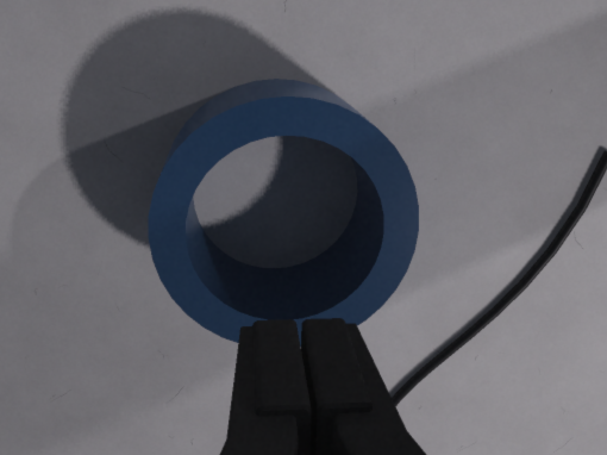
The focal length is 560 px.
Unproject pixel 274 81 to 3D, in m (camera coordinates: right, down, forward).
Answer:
(-0.012, -0.060, 0.229)

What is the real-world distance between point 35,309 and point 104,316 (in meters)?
0.03

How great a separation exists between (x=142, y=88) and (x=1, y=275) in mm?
112

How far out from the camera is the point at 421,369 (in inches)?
11.84

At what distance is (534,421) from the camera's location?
0.33 meters

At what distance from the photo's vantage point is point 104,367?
0.28 meters

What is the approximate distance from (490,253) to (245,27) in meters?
0.16

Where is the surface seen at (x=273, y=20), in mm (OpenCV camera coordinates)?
(-13, -85, 228)

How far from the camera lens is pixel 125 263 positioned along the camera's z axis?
260 mm

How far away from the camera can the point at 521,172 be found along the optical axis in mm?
268

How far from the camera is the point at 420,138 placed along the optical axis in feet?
0.84

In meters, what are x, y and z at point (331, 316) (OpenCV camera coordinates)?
(0.011, 0.036, 0.228)

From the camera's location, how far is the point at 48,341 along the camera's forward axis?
0.886 feet

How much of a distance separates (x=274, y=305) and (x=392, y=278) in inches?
2.00

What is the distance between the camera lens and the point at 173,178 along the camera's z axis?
0.651 ft

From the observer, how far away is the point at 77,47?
0.22 metres
